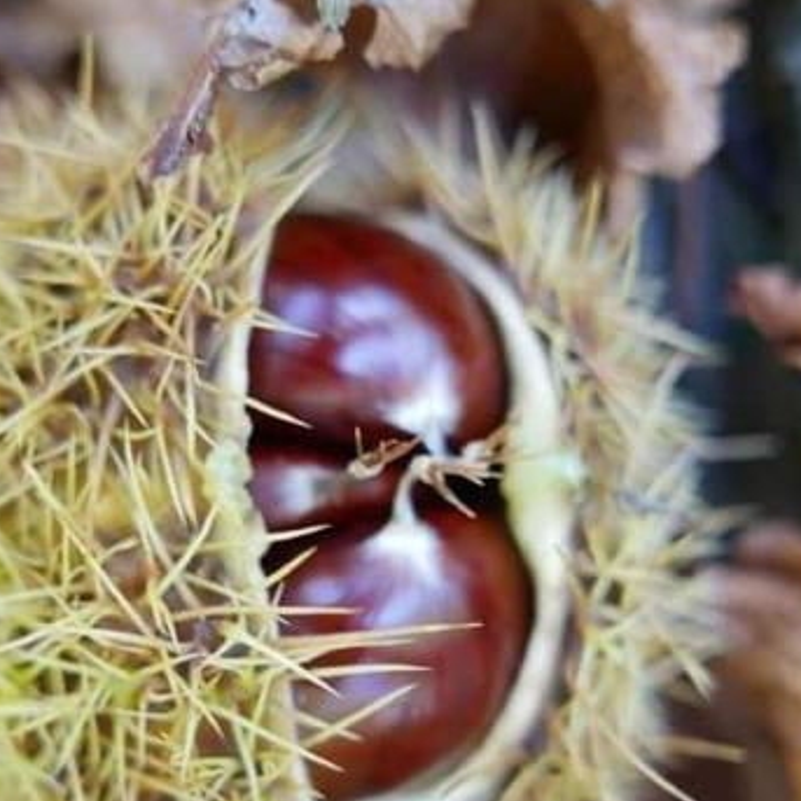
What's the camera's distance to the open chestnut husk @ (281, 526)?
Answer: Roughly 21.7 centimeters
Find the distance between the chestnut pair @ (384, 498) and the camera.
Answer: Roughly 22.0 centimeters
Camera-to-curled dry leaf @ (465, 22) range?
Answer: Roughly 23.0 centimeters
